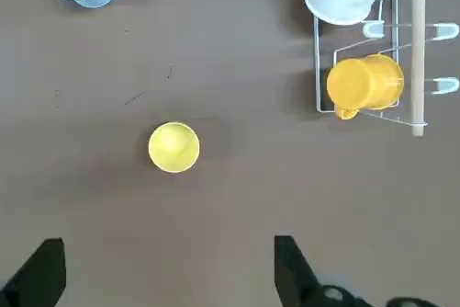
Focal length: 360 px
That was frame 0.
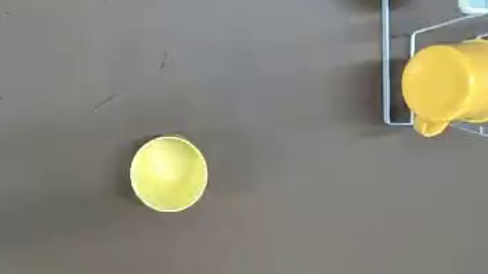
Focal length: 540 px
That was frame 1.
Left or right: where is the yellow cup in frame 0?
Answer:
Right.
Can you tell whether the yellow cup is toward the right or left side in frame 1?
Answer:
Left.
